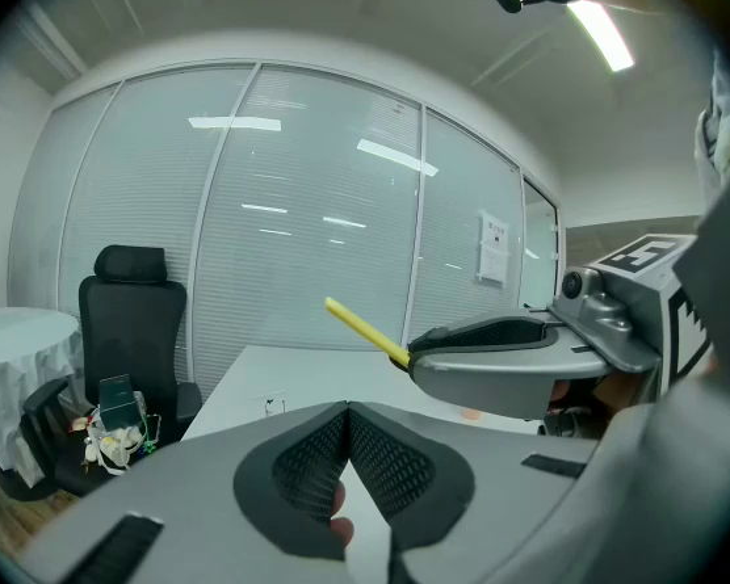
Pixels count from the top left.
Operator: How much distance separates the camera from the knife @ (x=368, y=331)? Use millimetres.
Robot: approx. 117 millimetres
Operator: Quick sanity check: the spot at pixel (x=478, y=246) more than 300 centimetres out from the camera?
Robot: no
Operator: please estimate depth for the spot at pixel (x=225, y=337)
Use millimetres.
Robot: approx. 797 millimetres
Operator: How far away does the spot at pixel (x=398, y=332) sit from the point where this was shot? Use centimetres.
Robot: approx. 107.5 centimetres
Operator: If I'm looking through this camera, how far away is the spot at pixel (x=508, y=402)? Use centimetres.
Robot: approx. 7.6 centimetres
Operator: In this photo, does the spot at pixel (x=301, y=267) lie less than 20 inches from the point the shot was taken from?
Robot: no
